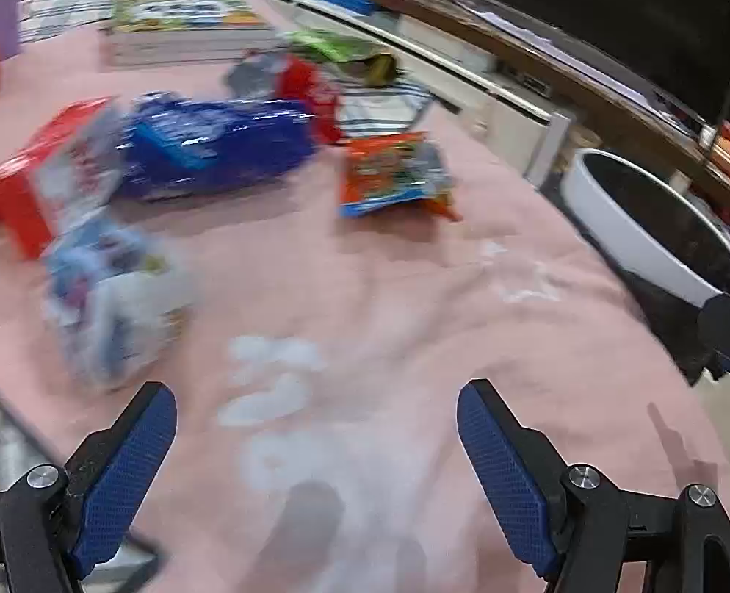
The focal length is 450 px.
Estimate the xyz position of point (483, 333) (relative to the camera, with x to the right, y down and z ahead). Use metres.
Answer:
(0.058, 0.018, 0.217)

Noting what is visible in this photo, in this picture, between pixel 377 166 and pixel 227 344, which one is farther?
pixel 377 166

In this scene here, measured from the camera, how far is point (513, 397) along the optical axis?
0.641 feet

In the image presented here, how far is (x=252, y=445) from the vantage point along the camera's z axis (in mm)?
149

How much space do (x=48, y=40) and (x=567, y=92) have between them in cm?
112.3

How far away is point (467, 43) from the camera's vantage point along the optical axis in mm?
1126

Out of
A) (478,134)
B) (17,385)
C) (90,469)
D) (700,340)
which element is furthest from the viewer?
(478,134)

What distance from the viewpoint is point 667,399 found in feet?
0.729

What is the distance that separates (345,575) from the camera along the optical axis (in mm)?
127

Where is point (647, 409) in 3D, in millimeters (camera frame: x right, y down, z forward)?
(159, 64, 212)

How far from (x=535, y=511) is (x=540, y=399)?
13.6 centimetres

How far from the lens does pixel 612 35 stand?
3.198 ft

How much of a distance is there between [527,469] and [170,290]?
0.116 metres

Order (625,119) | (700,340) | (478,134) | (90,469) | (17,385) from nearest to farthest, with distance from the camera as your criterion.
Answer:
(90,469), (17,385), (700,340), (625,119), (478,134)

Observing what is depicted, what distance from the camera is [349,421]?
16.7cm

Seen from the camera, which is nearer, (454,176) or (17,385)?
(17,385)

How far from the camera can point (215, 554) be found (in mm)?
121

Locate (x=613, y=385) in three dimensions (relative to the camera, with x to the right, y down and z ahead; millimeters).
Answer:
(136, 49, 217)

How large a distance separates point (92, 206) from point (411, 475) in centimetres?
18.9

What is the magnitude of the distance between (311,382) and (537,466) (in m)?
0.108

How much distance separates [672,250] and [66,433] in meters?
0.511

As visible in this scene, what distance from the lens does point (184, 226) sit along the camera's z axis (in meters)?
0.214

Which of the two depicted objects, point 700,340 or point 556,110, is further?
point 556,110
